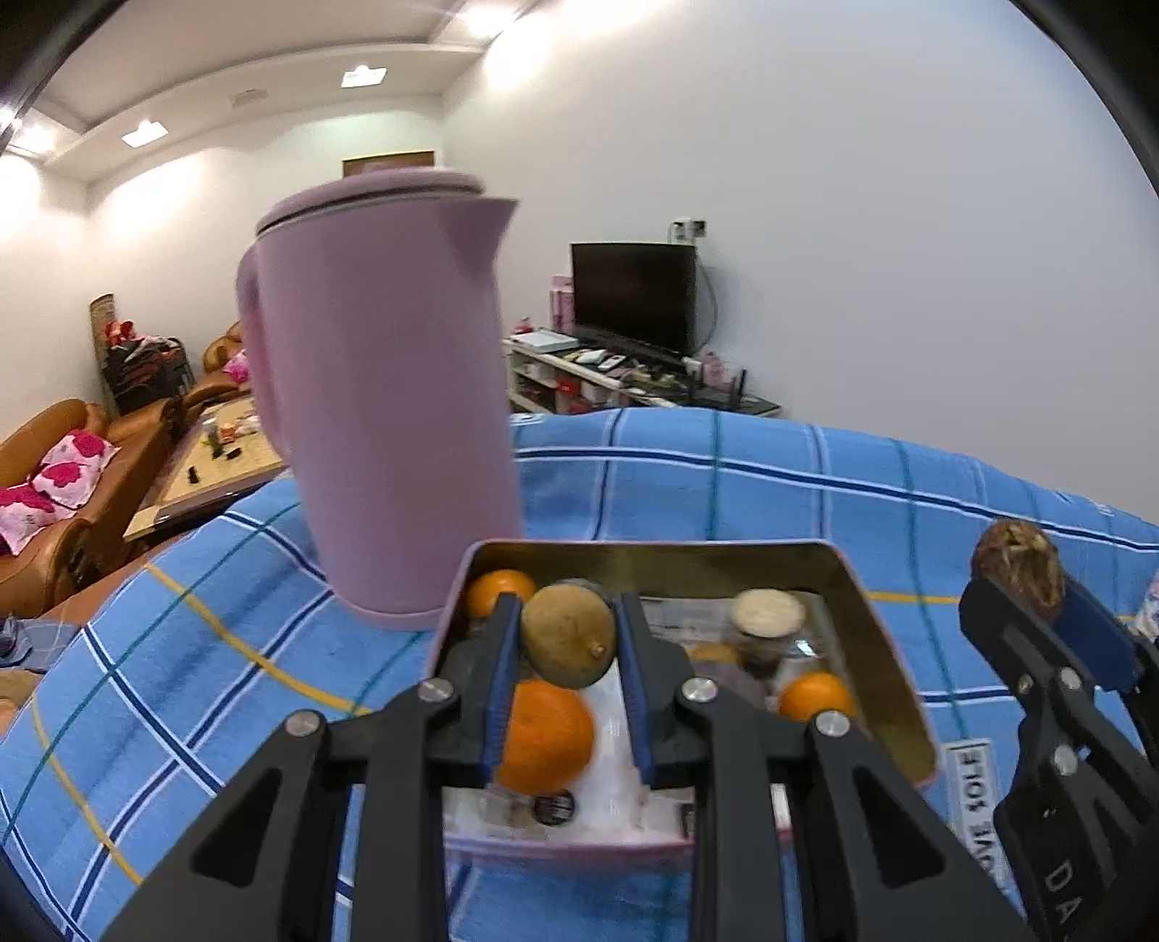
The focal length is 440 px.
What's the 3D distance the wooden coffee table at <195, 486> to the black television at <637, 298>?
1.849 m.
